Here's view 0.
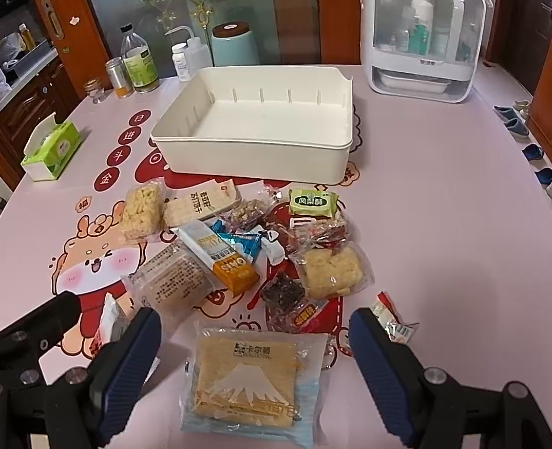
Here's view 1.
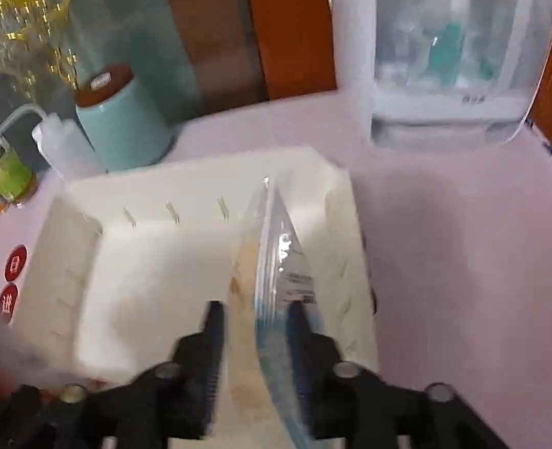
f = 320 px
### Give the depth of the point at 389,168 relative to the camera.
36.6cm

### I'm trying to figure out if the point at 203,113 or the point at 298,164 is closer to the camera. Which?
the point at 298,164

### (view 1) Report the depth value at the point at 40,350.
23.2cm

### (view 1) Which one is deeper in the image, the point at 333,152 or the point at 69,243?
the point at 333,152

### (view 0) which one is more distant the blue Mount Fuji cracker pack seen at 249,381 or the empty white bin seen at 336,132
the empty white bin

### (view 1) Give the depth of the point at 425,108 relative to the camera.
28.7cm

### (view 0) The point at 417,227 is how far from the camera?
42.4cm

